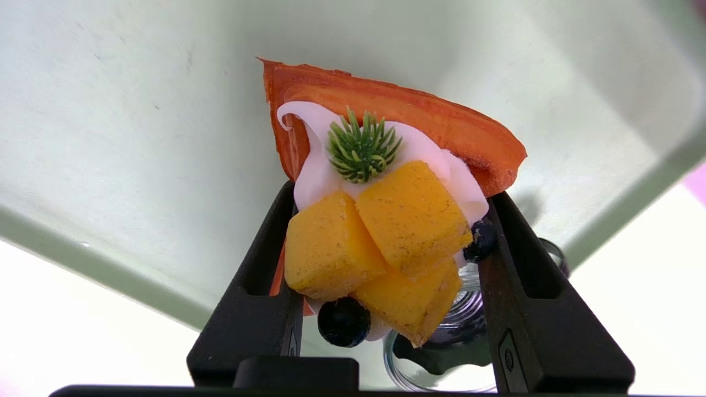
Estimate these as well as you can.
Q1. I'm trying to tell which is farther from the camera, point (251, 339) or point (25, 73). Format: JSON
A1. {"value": "point (25, 73)"}

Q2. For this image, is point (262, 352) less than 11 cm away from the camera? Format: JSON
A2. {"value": true}

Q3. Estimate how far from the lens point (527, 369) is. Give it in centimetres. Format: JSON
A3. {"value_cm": 7.3}

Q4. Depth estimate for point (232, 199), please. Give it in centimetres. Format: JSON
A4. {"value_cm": 18.2}

